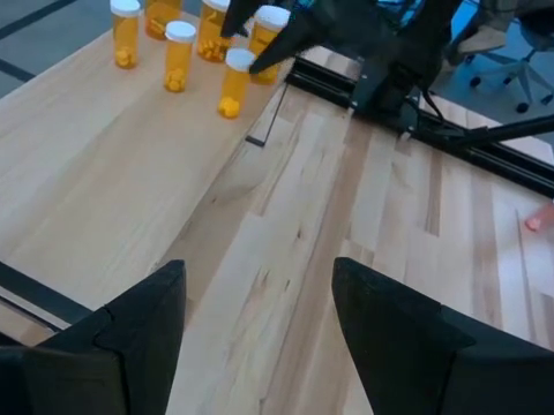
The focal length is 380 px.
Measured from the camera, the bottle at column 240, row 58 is 32.3 cm away.
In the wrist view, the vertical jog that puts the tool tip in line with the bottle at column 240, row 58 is 7.0 cm up.
